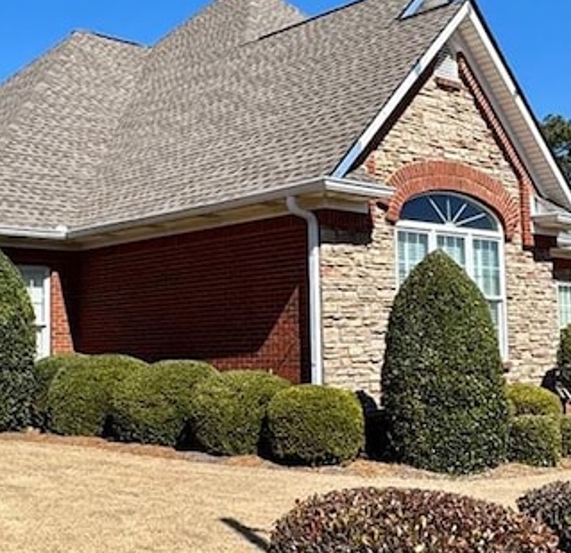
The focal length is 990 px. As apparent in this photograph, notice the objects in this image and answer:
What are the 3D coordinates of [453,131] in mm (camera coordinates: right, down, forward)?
(2843, -2458, 16684)

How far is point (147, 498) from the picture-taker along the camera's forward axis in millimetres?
9880

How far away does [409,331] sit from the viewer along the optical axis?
1318 cm

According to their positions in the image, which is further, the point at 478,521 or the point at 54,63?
the point at 54,63

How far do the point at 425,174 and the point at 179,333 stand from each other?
484cm

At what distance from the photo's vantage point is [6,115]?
2106 centimetres

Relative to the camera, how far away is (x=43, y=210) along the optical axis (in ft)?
59.5

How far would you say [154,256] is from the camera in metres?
17.2

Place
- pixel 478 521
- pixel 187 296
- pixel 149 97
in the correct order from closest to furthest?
pixel 478 521
pixel 187 296
pixel 149 97

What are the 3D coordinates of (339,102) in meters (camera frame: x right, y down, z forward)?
(0.86, -2.80, 15.80)

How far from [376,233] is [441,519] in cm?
1042

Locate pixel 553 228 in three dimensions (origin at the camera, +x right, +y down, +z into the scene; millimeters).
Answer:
(5099, -933, 18944)

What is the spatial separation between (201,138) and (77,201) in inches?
109

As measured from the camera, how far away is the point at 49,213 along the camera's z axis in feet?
59.4

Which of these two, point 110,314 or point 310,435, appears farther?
point 110,314

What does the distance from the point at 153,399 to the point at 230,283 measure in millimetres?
2699

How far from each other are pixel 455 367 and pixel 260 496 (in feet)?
12.4

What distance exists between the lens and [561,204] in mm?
19430

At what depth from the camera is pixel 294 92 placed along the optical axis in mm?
17385

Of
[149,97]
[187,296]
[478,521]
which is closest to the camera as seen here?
[478,521]

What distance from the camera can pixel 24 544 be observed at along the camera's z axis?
312 inches

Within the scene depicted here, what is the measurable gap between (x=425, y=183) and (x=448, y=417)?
4607 mm

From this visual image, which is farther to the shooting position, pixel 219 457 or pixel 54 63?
pixel 54 63
